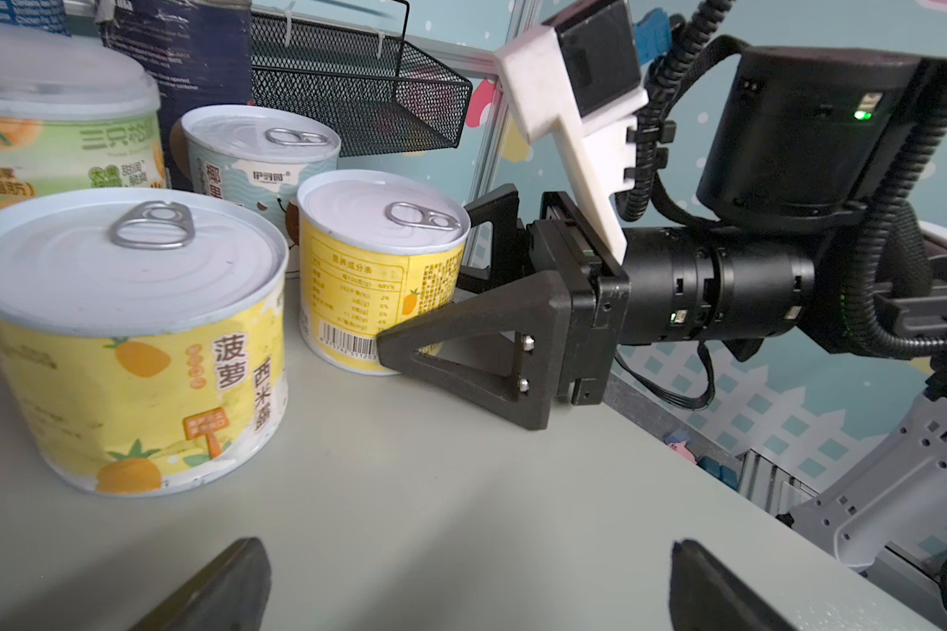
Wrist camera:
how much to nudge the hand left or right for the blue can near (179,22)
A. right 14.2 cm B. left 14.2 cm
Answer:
B.
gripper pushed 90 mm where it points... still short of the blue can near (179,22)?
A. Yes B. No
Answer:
A.
